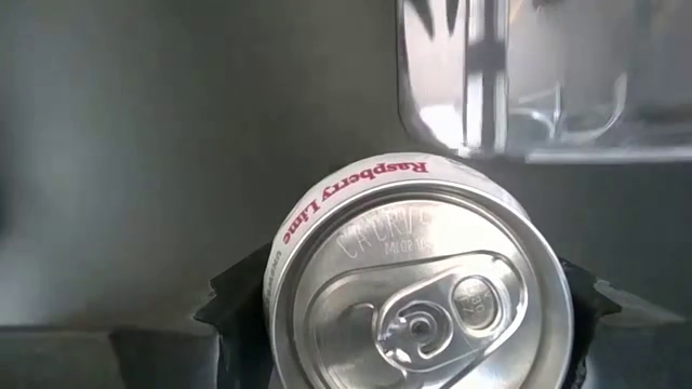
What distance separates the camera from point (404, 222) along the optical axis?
0.210 feet

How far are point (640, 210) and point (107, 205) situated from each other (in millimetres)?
377

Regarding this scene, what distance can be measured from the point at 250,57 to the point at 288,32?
31mm

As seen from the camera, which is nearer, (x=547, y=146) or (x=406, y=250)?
(x=406, y=250)

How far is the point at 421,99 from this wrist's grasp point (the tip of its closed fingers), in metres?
0.158

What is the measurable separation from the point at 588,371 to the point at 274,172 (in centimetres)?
21.2

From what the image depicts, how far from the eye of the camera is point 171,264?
255mm

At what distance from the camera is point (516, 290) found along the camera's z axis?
0.062m

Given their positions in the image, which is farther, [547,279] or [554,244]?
[554,244]

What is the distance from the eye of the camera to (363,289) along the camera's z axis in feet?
0.205

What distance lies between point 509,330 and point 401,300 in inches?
0.78

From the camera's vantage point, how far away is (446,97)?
0.776 ft

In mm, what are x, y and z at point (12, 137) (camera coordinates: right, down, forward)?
(-245, -43, 252)

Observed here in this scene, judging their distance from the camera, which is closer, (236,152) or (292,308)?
(292,308)

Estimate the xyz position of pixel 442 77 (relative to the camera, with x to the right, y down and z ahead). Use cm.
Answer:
(6.3, -8.0, 23.6)

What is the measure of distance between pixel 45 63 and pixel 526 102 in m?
0.336

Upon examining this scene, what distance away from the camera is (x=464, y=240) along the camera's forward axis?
6.3 centimetres

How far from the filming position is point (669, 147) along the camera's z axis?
0.234 meters

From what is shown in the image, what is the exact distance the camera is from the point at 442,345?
0.061 meters

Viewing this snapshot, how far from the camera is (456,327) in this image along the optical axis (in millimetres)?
60

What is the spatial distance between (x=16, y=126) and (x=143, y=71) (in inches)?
4.07

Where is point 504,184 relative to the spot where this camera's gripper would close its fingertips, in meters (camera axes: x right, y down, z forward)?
(0.095, -0.027, 0.129)

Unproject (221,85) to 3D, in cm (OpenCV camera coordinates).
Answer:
(-8.9, -7.7, 24.3)

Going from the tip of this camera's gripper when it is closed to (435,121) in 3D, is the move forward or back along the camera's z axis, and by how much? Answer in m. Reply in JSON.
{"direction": "forward", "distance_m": 0.129}

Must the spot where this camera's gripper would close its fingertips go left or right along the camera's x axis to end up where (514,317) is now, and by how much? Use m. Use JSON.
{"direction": "right", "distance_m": 0.018}
